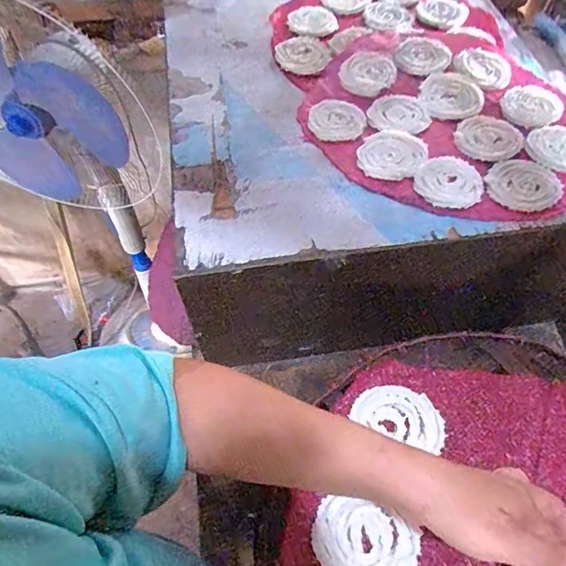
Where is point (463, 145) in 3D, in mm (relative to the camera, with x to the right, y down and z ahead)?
(218, -165, 560)

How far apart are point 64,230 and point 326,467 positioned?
1.268 metres

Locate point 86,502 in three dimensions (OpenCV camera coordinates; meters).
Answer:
(-0.108, 0.121, 0.257)

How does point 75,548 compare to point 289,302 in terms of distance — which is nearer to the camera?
point 75,548

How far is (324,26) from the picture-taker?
69.0cm

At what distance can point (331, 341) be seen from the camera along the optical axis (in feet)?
1.790

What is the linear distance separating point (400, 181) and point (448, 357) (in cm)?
20.7

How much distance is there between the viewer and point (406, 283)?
514 mm

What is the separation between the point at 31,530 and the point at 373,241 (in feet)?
1.244

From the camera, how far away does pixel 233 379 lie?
0.338m

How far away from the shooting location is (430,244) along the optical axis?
0.486m

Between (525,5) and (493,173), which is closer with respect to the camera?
(493,173)

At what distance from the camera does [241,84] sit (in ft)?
2.070

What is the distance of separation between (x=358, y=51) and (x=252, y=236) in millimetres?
336

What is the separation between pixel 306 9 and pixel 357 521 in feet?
2.309

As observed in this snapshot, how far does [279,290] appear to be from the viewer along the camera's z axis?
491mm

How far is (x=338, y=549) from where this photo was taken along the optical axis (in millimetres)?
349

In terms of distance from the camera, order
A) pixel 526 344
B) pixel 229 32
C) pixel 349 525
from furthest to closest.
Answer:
pixel 229 32 → pixel 526 344 → pixel 349 525

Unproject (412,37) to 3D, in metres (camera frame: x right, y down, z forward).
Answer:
(0.185, -0.350, 0.670)

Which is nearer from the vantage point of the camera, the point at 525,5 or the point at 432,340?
the point at 432,340

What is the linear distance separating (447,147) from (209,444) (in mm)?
441

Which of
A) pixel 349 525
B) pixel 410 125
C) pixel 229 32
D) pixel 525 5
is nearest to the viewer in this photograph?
pixel 349 525

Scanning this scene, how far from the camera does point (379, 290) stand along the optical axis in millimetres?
513
